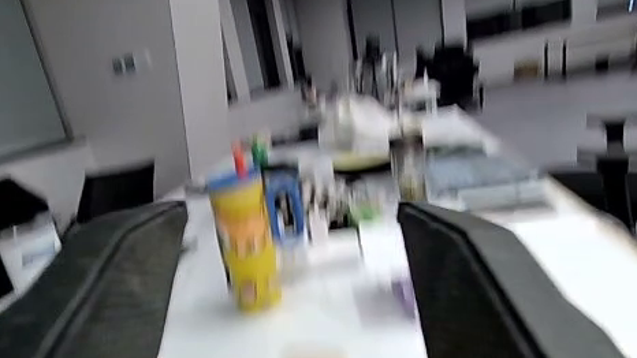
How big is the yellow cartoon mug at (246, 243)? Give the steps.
Physical size ≈ 20.8 cm
Edge pixels: (233, 174), (259, 308)
Apparent size = √((259 − 233)² + (308 − 174)²) = 136 px
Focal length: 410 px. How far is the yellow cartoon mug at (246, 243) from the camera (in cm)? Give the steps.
Distance from the camera = focal length × physical size ÷ apparent size = 410 × 20.8 ÷ 136 = 62.7 cm
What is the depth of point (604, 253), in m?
0.586
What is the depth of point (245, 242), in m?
0.598
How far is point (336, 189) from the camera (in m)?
0.849
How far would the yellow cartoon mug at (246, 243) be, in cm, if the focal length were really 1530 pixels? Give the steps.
Distance from the camera = focal length × physical size ÷ apparent size = 1530 × 20.8 ÷ 136 = 234.0 cm
